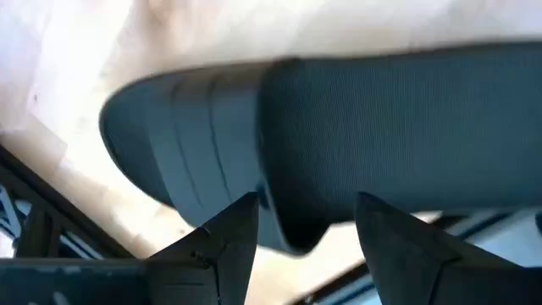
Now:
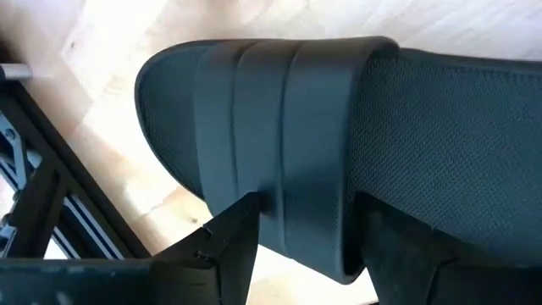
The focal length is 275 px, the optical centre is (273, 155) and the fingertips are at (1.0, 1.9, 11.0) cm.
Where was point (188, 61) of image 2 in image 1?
[137, 100]
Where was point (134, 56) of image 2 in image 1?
[93, 96]
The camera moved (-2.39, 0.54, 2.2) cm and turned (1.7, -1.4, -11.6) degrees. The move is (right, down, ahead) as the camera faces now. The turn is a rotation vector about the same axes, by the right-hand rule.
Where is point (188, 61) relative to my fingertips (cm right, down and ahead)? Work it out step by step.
Match in image 1: (137, 100)
Lens distortion: small
Corrected for the turn = (137, 100) rotated by (-1.7, 1.4, 11.6) degrees = (159, 84)
Parallax in x = 159 - 188 = -29 px
Pixels from centre = 159 - 273 = -114 px
Depth = (focal length * move right - pixels from centre * move ahead) / parallax = (275 * (-2.39) - (-114) * 2.2) / (-29) = (-657.25 - (-250.8)) / (-29) = -406.45 / (-29) = 14.0 cm
Right of the camera = (x - centre x) * depth / focal length = (188 - 273) * 14.0 / 275 = -4.3 cm
Down from the camera = (y - centre y) * depth / focal length = (61 - 155) * 14.0 / 275 = -4.8 cm
From the fingertips = (right, down, depth) - fingertips = (-4.3, -4.8, 14.0) - (1.0, 1.9, 11.0) = (-5.3, -6.7, 3.0) cm
If I closed now, would that point be between the fingertips? no
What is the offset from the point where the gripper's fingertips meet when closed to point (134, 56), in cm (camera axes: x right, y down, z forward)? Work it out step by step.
Match in image 1: (93, 96)
Lens distortion: small
Corrected for the turn = (93, 96) rotated by (-1.7, 1.4, 11.6) degrees = (118, 72)
Parallax in x = 118 - 134 = -16 px
Pixels from centre = 118 - 273 = -155 px
Depth = (focal length * move right - pixels from centre * move ahead) / parallax = (275 * (-2.39) - (-155) * 2.2) / (-16) = (-657.25 - (-341)) / (-16) = -316.25 / (-16) = 19.8 cm
Right of the camera = (x - centre x) * depth / focal length = (134 - 273) * 19.8 / 275 = -10.0 cm
Down from the camera = (y - centre y) * depth / focal length = (56 - 155) * 19.8 / 275 = -7.1 cm
From the fingertips = (right, down, depth) - fingertips = (-10.0, -7.1, 19.8) - (1.0, 1.9, 11.0) = (-11.0, -9.0, 8.8) cm
If I closed now, would that point be between the fingertips? no
